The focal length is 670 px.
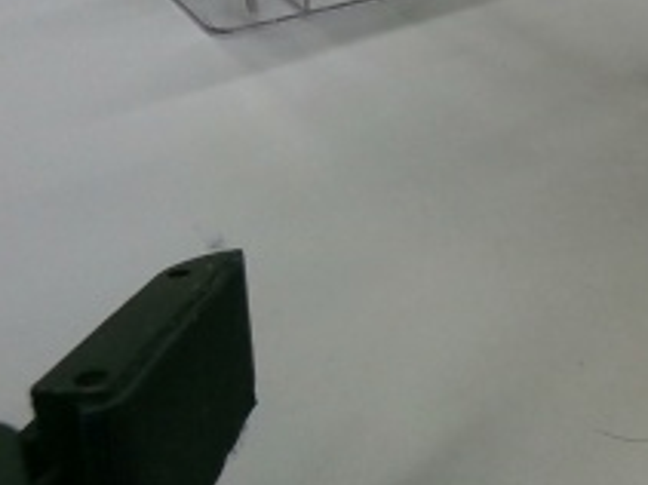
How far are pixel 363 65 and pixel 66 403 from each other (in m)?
0.22

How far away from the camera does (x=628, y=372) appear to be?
0.17 meters

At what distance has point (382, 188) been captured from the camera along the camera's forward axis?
8.63 inches

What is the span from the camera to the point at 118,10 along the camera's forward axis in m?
0.28

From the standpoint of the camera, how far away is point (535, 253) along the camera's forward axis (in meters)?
0.20

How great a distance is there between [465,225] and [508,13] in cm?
15.5

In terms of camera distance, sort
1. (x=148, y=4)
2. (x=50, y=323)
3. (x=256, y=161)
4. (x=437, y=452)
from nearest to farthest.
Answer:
(x=437, y=452), (x=50, y=323), (x=256, y=161), (x=148, y=4)

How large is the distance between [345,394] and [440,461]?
0.093 ft

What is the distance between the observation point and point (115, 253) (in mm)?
194

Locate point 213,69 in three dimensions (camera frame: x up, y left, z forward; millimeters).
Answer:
(65, 40, 260)

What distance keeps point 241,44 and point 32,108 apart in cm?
8.0

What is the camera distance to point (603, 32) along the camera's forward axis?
1.015ft

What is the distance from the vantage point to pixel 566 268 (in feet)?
0.65

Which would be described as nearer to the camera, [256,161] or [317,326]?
[317,326]

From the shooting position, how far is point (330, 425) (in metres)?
0.16

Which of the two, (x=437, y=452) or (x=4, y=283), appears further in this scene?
(x=4, y=283)

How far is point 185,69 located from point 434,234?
0.383 feet

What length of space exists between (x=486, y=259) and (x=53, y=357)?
4.64 inches

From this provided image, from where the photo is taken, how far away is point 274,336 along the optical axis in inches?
6.97

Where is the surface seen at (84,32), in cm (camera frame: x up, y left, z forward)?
(7.9, 8.8, 27.0)

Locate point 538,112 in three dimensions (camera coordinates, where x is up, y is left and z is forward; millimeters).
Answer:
(52, -86, 256)

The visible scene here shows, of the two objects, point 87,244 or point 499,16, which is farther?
point 499,16

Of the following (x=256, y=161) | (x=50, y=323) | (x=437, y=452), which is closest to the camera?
(x=437, y=452)
